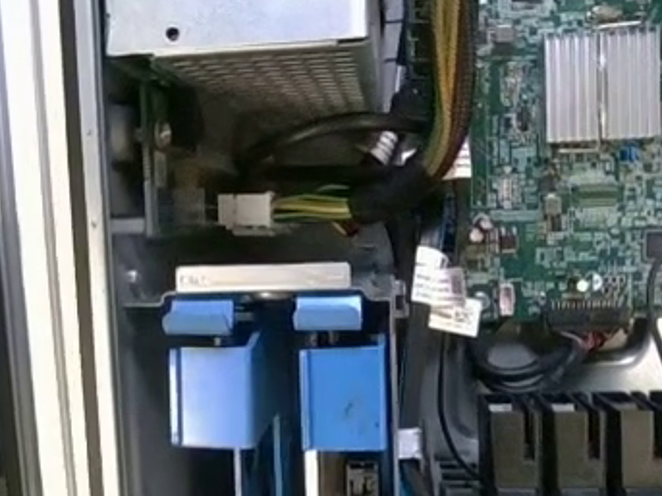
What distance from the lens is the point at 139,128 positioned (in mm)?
207

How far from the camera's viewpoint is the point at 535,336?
0.33m

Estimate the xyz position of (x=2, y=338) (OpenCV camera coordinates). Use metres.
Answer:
(-0.159, 0.044, 0.359)

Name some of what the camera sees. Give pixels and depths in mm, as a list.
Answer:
- cage [265,385]: 206 mm

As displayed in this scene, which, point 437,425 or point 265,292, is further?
point 437,425

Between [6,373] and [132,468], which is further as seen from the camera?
[6,373]

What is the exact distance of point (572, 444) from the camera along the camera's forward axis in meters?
0.25

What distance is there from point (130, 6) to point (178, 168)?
53 mm

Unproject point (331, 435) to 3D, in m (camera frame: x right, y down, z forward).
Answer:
(0.000, 0.048, 0.191)

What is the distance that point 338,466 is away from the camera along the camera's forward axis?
19.8 centimetres

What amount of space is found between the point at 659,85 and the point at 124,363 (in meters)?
0.23

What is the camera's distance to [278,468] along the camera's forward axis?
232 mm

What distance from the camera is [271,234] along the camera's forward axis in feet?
0.85

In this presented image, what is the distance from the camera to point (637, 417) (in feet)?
0.81

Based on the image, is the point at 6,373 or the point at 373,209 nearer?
the point at 373,209

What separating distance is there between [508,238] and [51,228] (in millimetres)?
214

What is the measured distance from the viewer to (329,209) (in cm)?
25.6

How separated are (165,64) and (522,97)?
175 millimetres
